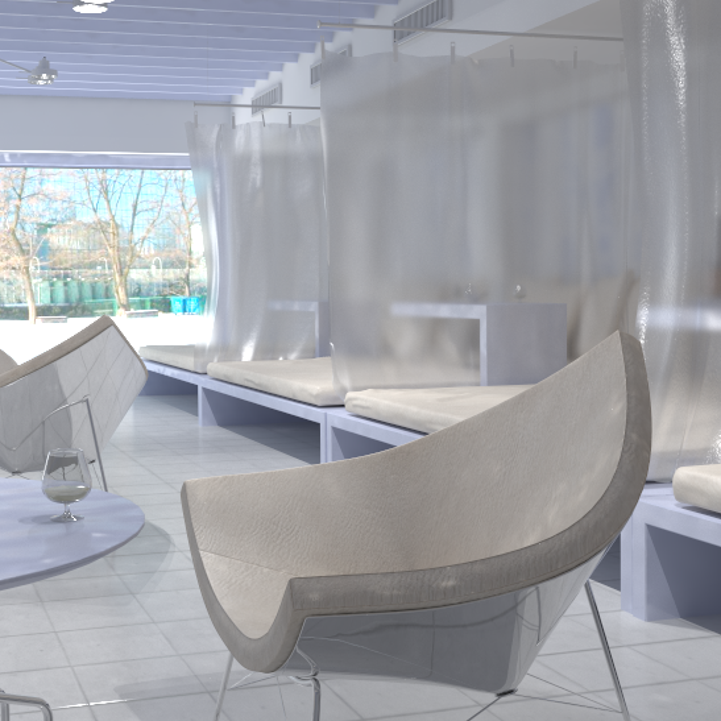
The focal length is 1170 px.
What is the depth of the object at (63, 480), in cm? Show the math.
Edge pixels: (66, 448), (66, 521)
Physical size: about 9.9 cm
Size in pixels = 521 - 448 = 73 px
Distance = focal length * physical size / size in pixels = 1170 * 9.9 / 73 = 158.7 cm
